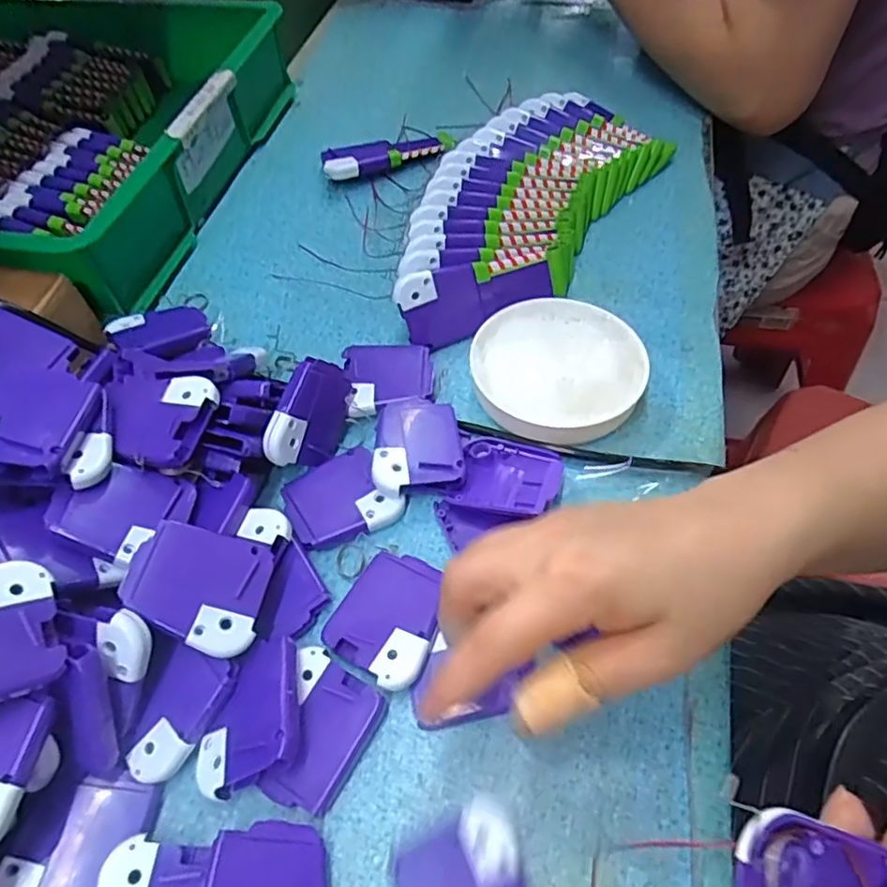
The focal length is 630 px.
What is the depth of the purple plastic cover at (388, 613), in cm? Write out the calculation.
Edge pixels: (429, 565), (356, 669)
Real size ≈ 6.4 cm
Size in pixels = sqrt((429 - 356)^2 + (669 - 565)^2) = 127 px
Depth = focal length * real size / size in pixels = 630 * 6.4 / 127 = 31.7 cm
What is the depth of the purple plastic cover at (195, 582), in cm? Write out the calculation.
Edge pixels: (127, 570), (259, 612)
Real size ≈ 6.5 cm
Size in pixels = sqrt((259 - 127)^2 + (612 - 570)^2) = 139 px
Depth = focal length * real size / size in pixels = 630 * 6.5 / 139 = 29.5 cm
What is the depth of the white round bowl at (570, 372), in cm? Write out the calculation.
Edge pixels: (470, 372), (650, 372)
Real size ≈ 11.5 cm
Size in pixels = 650 - 470 = 180 px
Depth = focal length * real size / size in pixels = 630 * 11.5 / 180 = 40.2 cm
